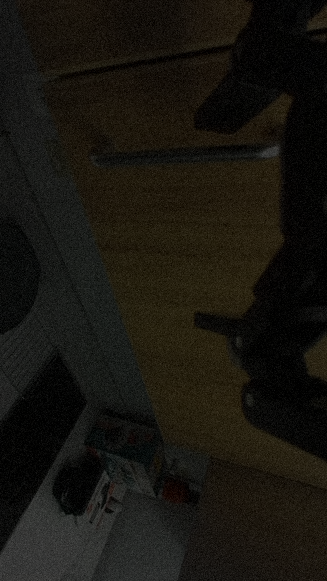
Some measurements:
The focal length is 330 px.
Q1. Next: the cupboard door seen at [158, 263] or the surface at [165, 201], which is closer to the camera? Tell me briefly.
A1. The surface at [165, 201] is closer.

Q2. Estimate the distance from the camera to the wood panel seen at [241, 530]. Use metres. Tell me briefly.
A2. 0.37 m, roughly.

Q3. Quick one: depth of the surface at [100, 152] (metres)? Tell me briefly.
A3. About 0.19 m from the camera.

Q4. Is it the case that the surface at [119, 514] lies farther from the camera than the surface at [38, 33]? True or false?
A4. true

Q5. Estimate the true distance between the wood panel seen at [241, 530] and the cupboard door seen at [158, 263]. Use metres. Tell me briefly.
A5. That's roughly 0.32 m.

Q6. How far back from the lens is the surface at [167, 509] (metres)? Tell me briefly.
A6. 1.53 m, roughly.

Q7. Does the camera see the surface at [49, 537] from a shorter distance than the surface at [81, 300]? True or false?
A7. false

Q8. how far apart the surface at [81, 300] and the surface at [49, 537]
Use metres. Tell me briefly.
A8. They're about 0.80 m apart.

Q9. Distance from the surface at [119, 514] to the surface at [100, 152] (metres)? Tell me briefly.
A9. It comes to 1.77 m.

